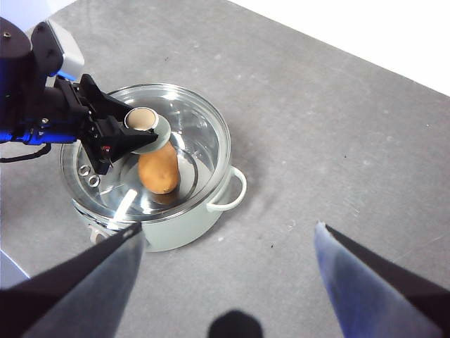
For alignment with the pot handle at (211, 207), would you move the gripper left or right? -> left
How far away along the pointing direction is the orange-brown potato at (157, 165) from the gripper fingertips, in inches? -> about 13.0 inches
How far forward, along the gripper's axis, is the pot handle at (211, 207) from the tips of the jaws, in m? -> about 0.268 meters
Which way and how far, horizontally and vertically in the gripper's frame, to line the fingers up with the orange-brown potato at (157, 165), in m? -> 0.109 meters left, 0.096 meters down
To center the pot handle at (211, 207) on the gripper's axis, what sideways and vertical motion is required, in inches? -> 1.0 inches left, 5.3 inches down
